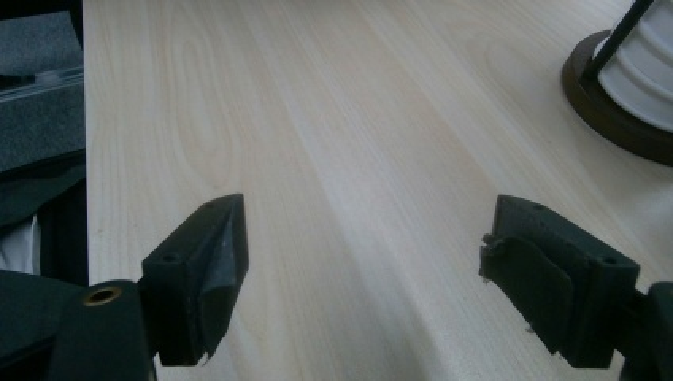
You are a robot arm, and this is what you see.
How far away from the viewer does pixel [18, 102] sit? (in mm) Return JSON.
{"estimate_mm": 1011}
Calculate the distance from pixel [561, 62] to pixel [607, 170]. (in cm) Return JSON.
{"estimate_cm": 8.8}
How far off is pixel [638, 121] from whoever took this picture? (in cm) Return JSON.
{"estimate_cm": 18.0}
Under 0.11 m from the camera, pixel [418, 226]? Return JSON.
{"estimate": false}
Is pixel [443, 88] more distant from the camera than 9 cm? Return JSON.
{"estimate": true}
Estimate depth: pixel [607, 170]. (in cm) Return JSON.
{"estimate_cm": 17.9}
